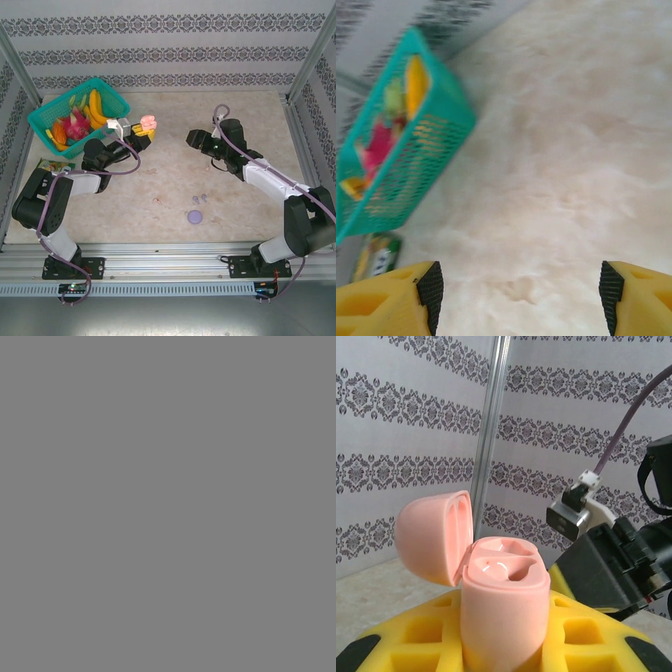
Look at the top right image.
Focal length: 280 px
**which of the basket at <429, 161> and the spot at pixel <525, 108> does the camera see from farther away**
The basket at <429, 161> is further away.

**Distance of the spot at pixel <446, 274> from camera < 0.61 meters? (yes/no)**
yes

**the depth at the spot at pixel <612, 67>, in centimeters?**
The spot at pixel <612, 67> sits about 29.2 centimeters away.

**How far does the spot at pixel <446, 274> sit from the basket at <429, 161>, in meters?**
The distance is about 0.178 meters.

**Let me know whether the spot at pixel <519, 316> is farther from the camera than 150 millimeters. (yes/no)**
yes

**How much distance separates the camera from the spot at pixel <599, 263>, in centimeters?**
24.2 centimeters.

